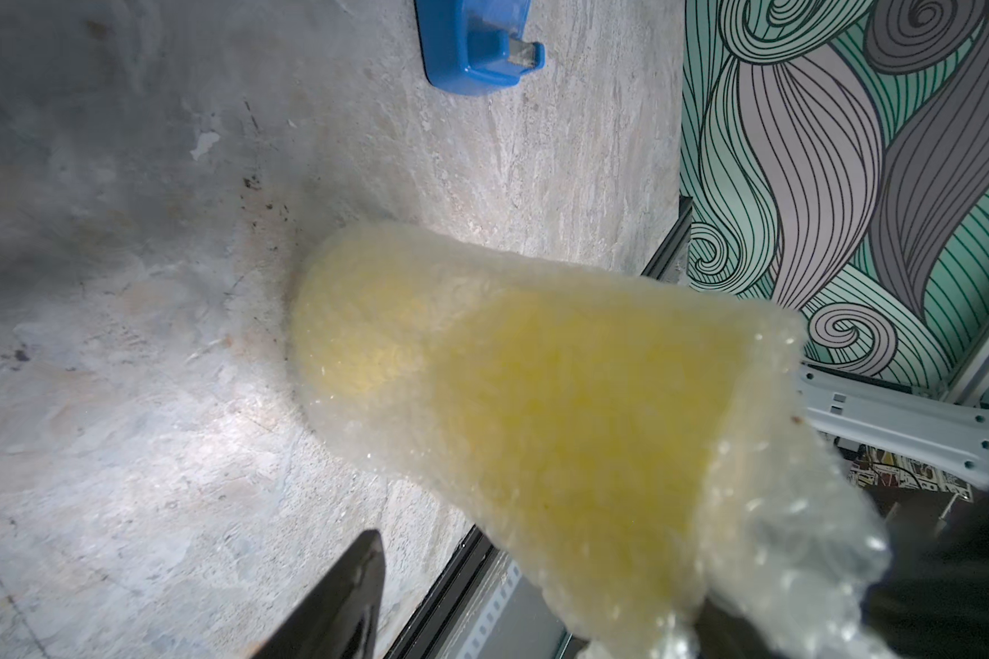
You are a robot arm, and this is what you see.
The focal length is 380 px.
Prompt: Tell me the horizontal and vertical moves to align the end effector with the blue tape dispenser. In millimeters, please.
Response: 19 millimeters left, then 129 millimeters up

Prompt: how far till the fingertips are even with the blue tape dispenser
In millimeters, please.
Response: 156 millimeters

